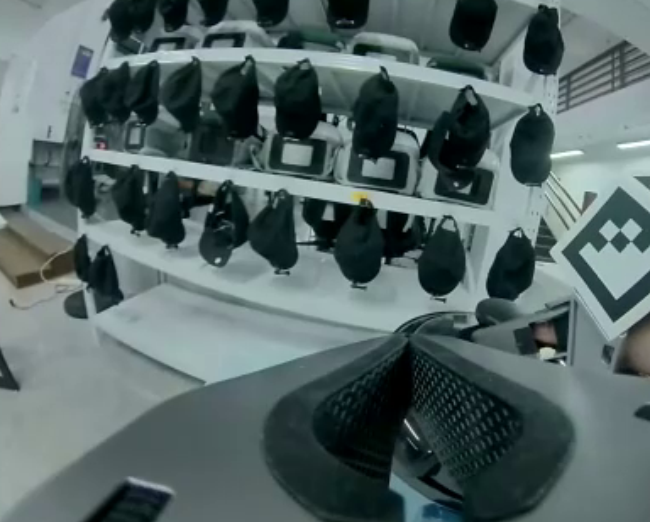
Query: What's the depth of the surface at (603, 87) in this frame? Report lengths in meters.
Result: 1.73 meters, roughly.
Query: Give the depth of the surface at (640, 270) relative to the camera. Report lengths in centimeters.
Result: That's 6 centimeters.
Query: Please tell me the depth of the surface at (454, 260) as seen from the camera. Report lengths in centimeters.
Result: It's roughly 67 centimeters from the lens.
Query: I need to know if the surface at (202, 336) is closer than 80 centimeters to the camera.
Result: No.
